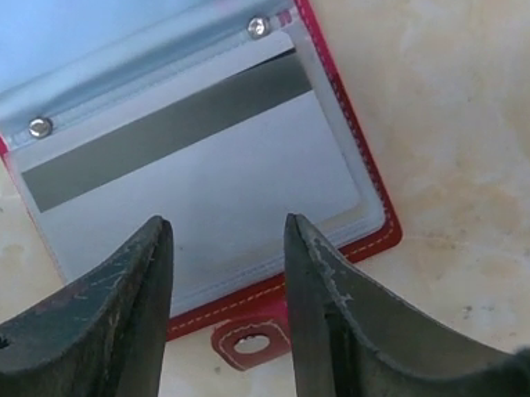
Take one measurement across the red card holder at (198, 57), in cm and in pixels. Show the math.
Physical size ≈ 10.3 cm
Opposite edges: (2, 156), (308, 3)
Size in the image = √((308 − 2)² + (156 − 3)²) = 342 px
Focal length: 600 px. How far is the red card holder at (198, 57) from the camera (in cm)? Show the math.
Depth = focal length × physical size / size in the image = 600 × 10.3 / 342 = 18.1 cm
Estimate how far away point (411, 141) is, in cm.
18.5
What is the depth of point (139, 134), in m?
0.17
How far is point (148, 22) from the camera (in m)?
0.17
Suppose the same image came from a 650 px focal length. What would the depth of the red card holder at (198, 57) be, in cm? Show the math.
Depth = focal length × physical size / size in the image = 650 × 10.3 / 342 = 19.6 cm
